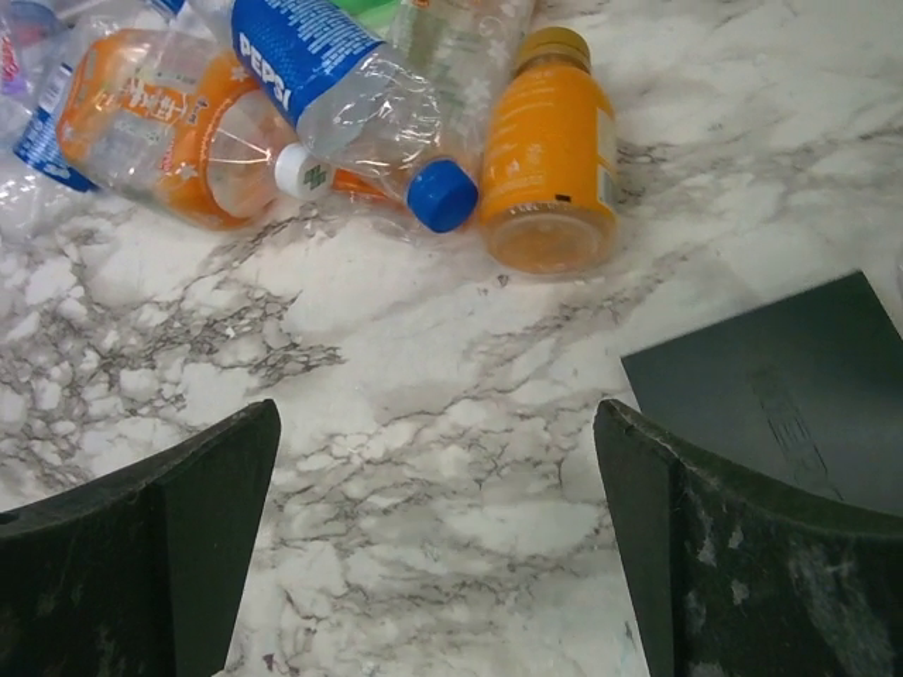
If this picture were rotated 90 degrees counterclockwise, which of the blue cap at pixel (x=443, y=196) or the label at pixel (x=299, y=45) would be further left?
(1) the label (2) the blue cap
(1)
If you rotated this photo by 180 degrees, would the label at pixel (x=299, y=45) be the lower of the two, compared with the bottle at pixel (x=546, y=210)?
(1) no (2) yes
(2)
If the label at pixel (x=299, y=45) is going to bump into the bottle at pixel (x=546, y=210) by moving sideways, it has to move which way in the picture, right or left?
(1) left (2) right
(2)
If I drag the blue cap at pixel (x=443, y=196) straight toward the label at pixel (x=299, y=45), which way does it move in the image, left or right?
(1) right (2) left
(2)
